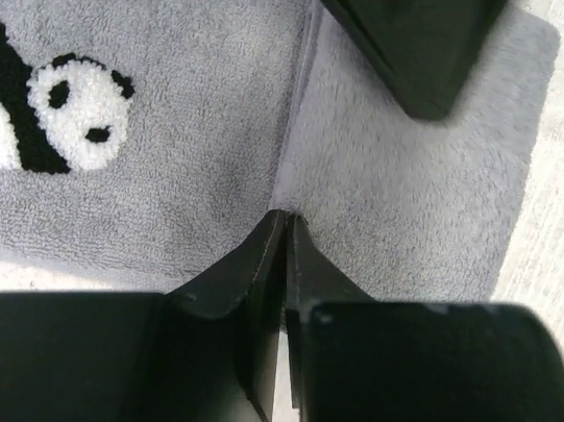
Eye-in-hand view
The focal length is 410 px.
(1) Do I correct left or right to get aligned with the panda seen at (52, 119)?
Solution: left
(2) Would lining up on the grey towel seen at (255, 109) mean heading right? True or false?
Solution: False.
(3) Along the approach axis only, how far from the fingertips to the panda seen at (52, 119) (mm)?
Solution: 30
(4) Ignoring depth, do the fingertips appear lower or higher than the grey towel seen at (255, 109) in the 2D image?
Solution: Lower.
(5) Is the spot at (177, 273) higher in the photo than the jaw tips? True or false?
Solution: False.
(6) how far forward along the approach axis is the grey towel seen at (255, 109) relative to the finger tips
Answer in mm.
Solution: 38
